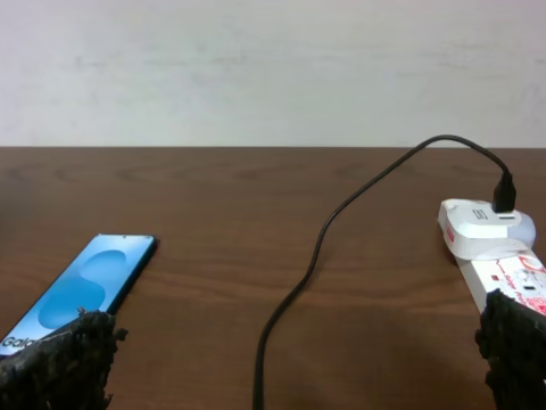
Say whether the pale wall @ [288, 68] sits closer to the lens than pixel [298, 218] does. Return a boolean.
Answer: false
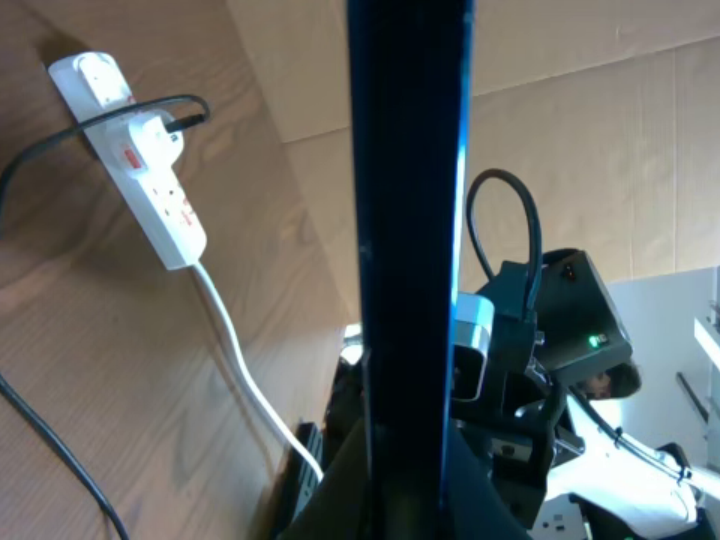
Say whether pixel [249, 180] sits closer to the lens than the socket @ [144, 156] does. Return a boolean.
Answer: false
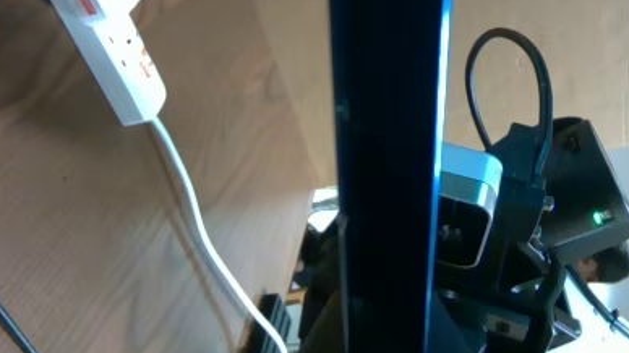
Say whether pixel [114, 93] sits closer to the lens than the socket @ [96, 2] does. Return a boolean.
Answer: false
